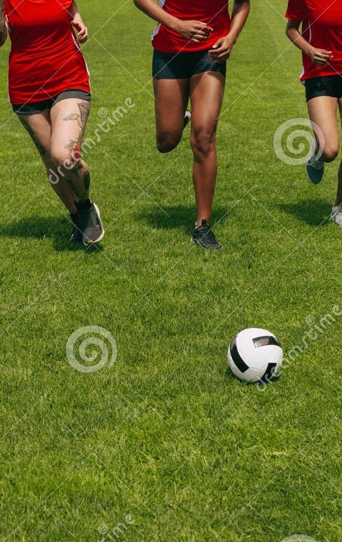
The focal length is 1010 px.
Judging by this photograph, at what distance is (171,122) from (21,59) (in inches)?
42.9

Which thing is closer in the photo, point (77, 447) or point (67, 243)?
point (77, 447)

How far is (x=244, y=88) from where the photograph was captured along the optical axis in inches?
488

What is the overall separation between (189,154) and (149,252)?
2907mm

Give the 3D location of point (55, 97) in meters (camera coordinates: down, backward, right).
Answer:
(-1.15, -6.71, -0.77)

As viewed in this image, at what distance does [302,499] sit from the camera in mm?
3747

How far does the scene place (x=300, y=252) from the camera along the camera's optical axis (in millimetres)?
6555

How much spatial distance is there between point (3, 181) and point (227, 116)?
3.36m

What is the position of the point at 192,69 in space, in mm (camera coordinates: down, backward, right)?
(-1353, -6788, 145)

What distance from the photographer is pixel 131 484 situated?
386 cm

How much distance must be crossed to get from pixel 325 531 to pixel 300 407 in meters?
0.99

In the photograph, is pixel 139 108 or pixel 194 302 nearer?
pixel 194 302

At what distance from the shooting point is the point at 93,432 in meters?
4.31

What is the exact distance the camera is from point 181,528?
3.58 m

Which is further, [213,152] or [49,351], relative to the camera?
[213,152]

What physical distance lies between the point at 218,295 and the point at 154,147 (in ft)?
13.2

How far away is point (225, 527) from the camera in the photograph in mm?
3586

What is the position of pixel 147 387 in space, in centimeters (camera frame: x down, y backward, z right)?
(54, -470, -11)

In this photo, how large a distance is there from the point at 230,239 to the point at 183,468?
10.0ft

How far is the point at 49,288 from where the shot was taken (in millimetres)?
5985

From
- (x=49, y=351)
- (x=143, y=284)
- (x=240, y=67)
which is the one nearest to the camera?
(x=49, y=351)

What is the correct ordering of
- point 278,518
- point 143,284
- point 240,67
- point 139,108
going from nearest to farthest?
point 278,518 < point 143,284 < point 139,108 < point 240,67

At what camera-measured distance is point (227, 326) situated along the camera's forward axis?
5380mm
